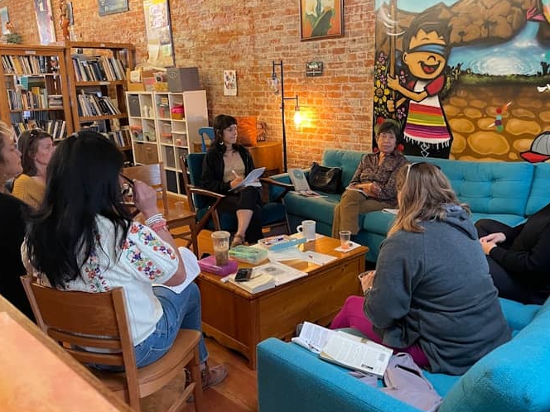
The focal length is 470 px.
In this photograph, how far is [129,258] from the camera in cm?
158

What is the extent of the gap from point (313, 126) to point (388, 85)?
1.04 meters

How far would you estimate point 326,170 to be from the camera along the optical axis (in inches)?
179

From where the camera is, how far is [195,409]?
2.08m

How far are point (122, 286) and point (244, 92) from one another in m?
4.57

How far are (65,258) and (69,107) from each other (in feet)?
18.9

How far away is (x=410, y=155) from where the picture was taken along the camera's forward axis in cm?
434

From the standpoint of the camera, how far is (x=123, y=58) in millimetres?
7316

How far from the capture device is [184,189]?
6408 mm

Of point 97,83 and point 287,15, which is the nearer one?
point 287,15

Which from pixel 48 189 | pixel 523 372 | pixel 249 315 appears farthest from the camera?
pixel 249 315

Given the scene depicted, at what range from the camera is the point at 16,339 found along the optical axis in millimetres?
825

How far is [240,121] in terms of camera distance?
560 centimetres

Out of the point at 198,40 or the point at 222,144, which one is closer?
the point at 222,144

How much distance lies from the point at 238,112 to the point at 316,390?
16.5 feet

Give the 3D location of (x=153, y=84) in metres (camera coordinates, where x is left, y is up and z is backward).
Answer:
(1.62, 1.62, -6.36)

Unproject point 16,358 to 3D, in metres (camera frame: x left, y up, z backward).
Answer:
(0.41, -0.24, -0.77)

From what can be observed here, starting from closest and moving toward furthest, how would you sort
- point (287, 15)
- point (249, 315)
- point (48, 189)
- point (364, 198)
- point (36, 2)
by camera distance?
point (48, 189)
point (249, 315)
point (364, 198)
point (287, 15)
point (36, 2)

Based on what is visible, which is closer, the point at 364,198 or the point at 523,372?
the point at 523,372

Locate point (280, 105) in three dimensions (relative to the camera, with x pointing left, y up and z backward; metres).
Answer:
(-0.06, 1.17, -5.45)

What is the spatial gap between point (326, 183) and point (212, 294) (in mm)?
2147

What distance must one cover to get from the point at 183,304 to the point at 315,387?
828mm

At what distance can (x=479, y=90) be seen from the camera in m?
3.82
